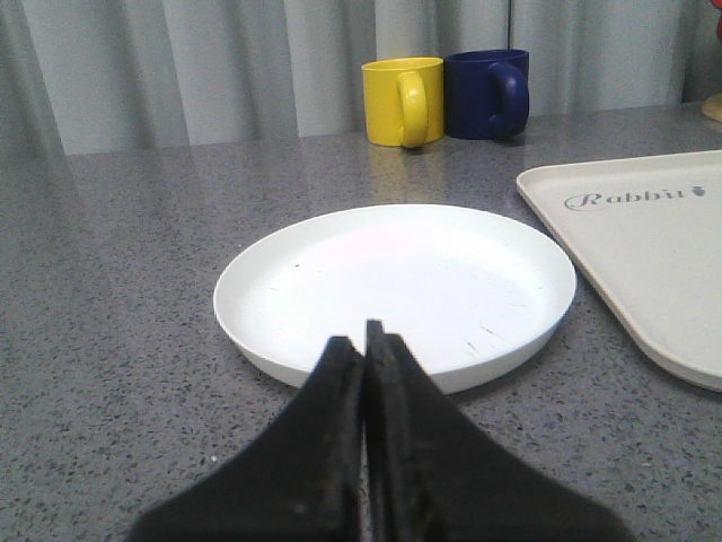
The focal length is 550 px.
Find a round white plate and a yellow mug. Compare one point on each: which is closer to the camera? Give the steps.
Round white plate: at (396, 289), depth ≈ 31.1 cm
Yellow mug: at (403, 103), depth ≈ 54.7 cm
Compare the depths: 31.1 < 54.7
Answer: round white plate
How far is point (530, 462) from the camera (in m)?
0.19
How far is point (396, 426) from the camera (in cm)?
8.2
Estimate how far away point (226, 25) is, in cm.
62.9
